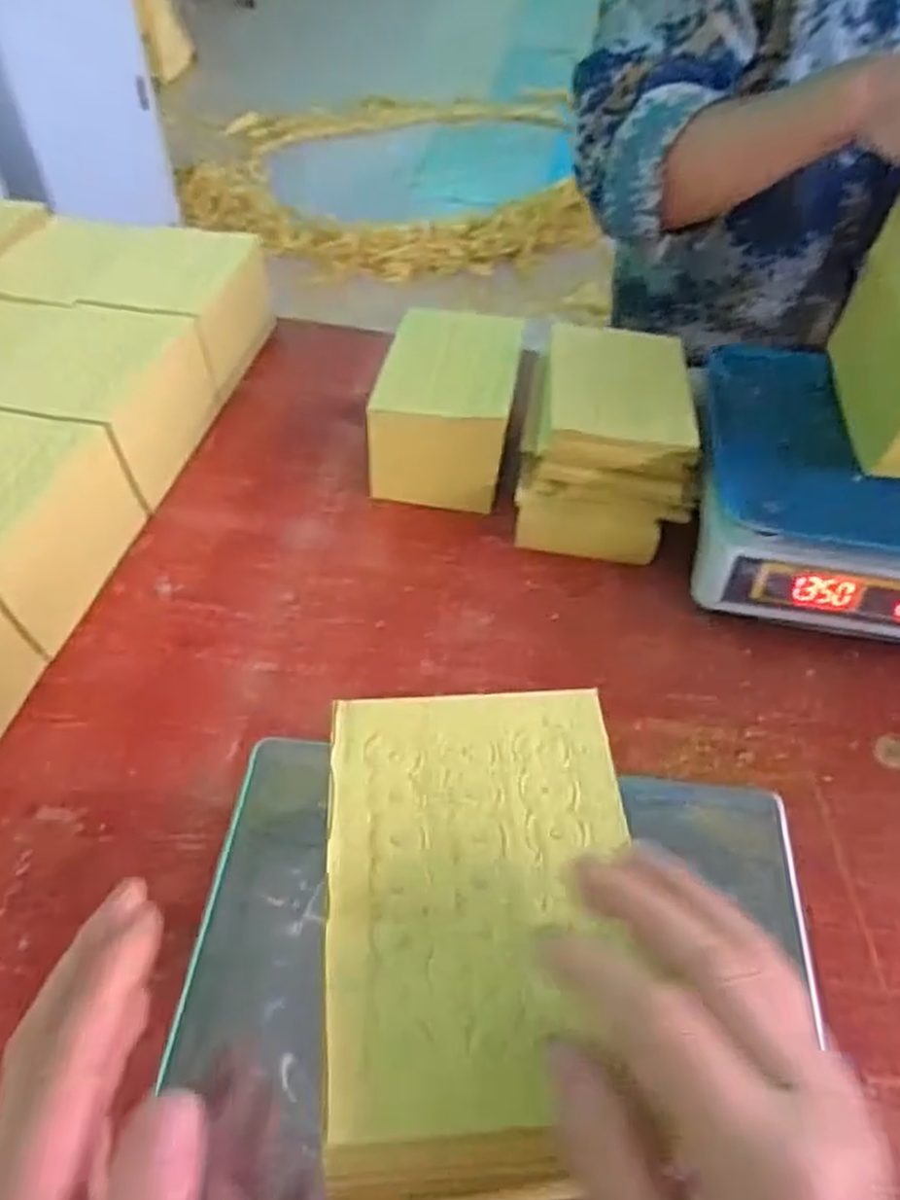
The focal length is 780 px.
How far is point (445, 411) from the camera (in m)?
0.66
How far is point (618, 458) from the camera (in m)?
0.62
